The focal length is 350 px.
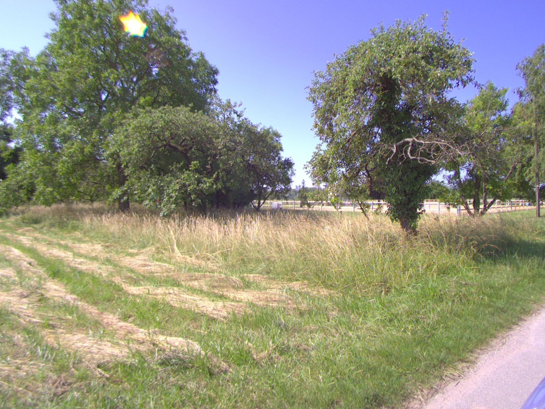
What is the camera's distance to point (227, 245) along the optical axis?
9.01 metres

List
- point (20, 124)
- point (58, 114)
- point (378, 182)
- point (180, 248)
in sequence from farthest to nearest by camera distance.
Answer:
point (58, 114) > point (20, 124) > point (378, 182) > point (180, 248)

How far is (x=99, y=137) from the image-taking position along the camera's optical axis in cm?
1850

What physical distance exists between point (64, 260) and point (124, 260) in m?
1.55

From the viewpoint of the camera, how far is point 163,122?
1388cm

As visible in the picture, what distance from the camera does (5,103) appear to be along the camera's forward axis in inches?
861

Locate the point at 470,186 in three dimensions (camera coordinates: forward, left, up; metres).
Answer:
(15.33, -8.86, 0.78)

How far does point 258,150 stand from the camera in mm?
16903

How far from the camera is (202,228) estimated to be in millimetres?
9955

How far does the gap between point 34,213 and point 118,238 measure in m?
12.7

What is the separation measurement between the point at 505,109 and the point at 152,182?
1549 cm

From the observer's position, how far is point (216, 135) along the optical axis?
636 inches

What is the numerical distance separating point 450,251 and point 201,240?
6459 millimetres

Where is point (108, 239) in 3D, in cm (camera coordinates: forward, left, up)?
(1396, 646, -132)

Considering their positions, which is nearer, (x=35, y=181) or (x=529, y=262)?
(x=529, y=262)

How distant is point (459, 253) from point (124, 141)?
12890 millimetres

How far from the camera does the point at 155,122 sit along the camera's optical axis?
1420 centimetres

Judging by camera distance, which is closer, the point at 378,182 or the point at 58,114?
the point at 378,182

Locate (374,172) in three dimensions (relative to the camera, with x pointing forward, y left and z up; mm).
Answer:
(11678, -3479, 1026)

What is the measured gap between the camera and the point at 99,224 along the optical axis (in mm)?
15867

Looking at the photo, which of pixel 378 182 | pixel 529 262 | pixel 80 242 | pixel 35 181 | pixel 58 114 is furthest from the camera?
pixel 58 114

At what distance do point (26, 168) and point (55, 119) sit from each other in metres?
4.72

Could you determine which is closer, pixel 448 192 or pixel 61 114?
pixel 448 192
